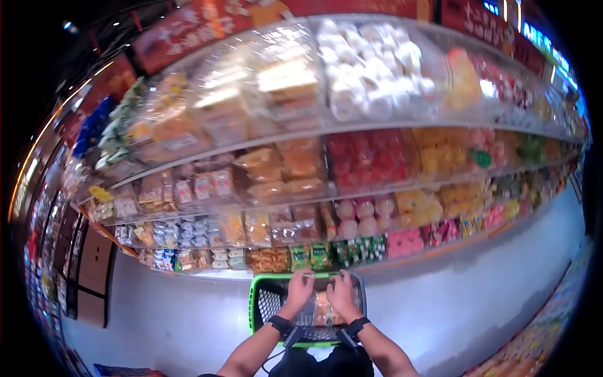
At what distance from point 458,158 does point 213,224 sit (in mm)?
1031

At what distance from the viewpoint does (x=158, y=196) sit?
1.801 feet

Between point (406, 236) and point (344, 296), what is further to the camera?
point (406, 236)

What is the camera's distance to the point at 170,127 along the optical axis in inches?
12.39

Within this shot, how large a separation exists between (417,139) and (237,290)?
1.50m

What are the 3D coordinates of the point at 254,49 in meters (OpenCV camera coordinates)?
(-0.097, -0.290, 0.306)

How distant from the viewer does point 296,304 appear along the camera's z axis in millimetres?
441

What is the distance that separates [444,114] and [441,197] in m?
0.54

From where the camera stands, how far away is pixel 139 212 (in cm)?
58.5

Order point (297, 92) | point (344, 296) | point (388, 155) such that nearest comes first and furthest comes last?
point (297, 92)
point (344, 296)
point (388, 155)

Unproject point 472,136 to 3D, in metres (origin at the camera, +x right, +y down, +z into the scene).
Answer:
(0.622, -0.202, 0.475)

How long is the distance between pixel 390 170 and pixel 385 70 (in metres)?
0.27

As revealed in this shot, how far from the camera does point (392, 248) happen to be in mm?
879

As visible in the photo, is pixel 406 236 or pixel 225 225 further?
pixel 406 236

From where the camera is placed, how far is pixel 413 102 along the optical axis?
28.9cm

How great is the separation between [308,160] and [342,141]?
0.13m

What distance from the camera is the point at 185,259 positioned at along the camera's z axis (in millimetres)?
974

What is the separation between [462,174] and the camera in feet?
1.65

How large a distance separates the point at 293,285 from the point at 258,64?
0.54 meters

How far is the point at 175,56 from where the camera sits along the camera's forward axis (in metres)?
0.37

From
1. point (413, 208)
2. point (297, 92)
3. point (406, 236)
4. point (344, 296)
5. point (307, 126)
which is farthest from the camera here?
point (406, 236)

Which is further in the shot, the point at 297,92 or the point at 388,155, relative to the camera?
the point at 388,155

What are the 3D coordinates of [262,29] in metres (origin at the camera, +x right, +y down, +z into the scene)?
(-0.099, -0.407, 0.347)
